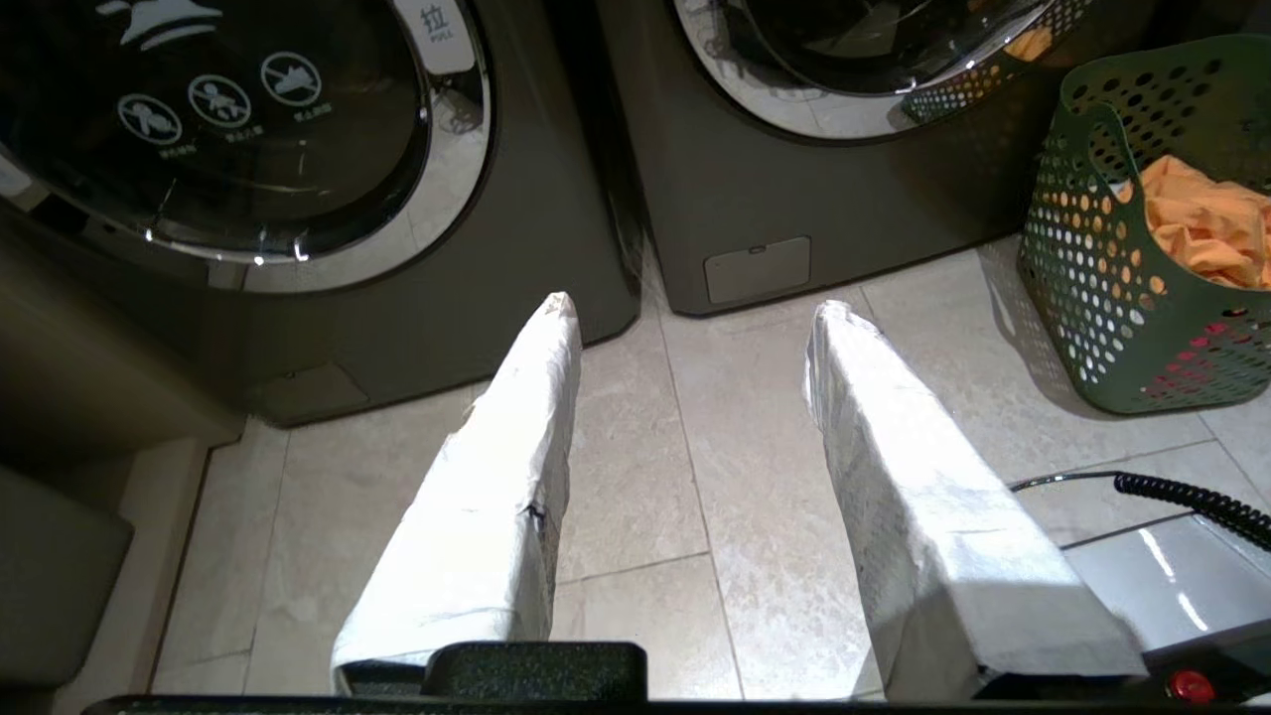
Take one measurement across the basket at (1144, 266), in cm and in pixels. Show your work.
True size ≈ 44.8 cm
Opposite edges: (1144, 52), (1144, 411)
Size in pixels = 411 - 52 = 359 px
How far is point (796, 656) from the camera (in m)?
0.777
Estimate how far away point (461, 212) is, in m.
0.796
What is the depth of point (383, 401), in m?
1.062
